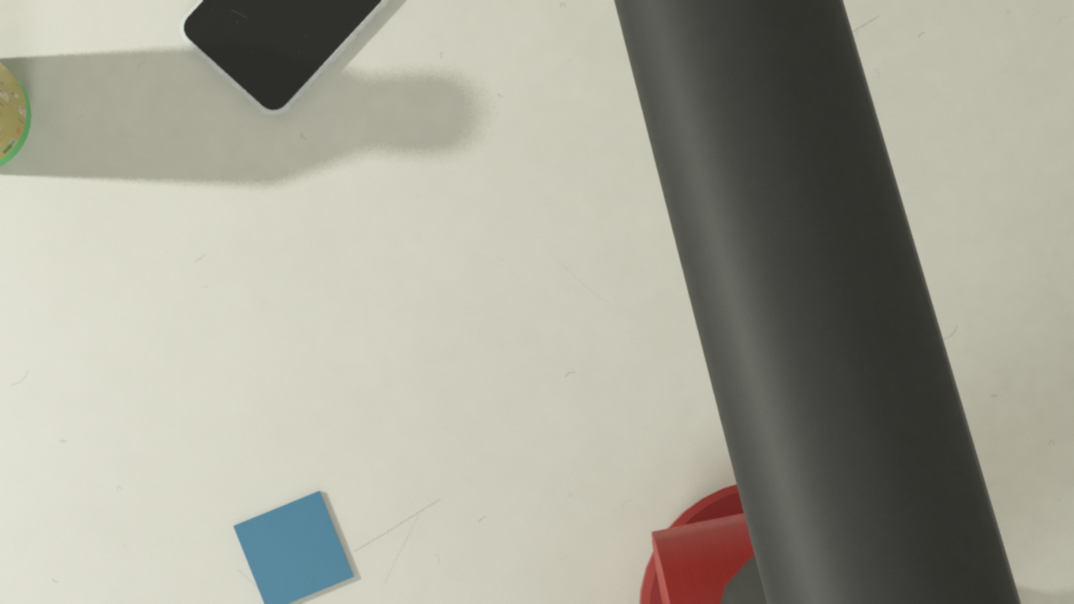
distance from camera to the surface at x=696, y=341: 1.49 meters
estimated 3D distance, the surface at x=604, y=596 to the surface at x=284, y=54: 0.31 meters
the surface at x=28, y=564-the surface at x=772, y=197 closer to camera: the surface at x=772, y=197
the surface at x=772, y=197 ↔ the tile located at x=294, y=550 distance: 0.59 meters
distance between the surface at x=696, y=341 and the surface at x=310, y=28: 0.25 meters
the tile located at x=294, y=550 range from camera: 1.48 meters
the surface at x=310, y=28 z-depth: 1.50 meters
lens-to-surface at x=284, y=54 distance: 1.50 meters
